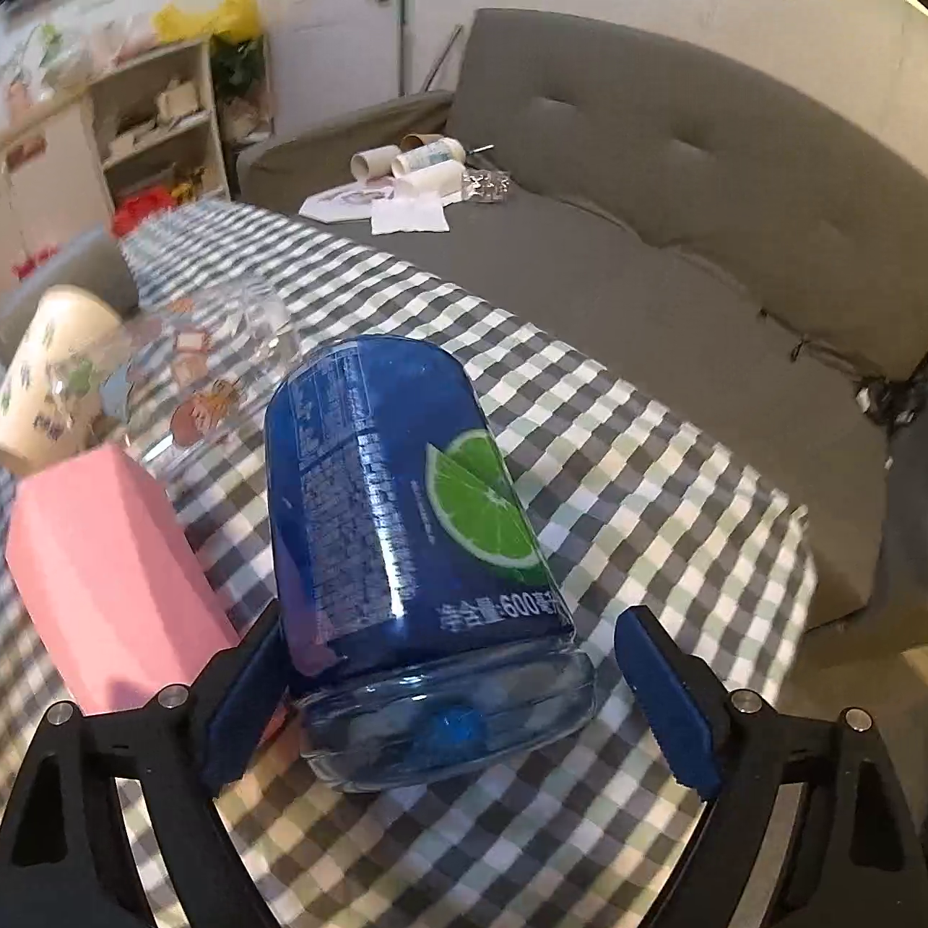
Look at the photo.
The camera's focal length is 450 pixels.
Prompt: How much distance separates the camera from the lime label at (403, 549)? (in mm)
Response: ~82 mm

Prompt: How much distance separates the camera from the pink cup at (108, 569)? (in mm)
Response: ~84 mm

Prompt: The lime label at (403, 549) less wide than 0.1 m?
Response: Yep

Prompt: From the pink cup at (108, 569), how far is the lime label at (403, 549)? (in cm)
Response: ~7.7 cm

